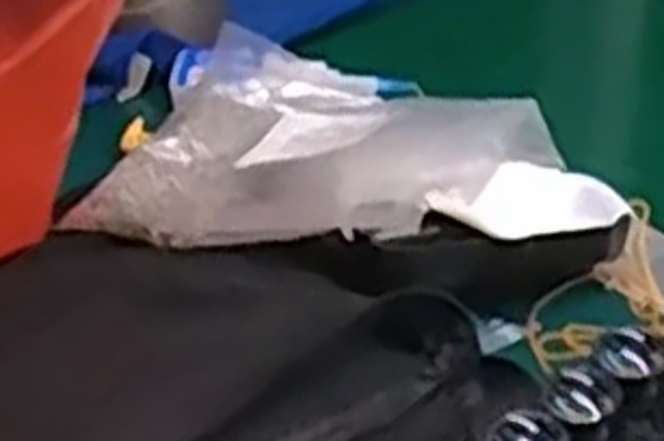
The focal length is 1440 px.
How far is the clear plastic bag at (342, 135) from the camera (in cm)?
64.0
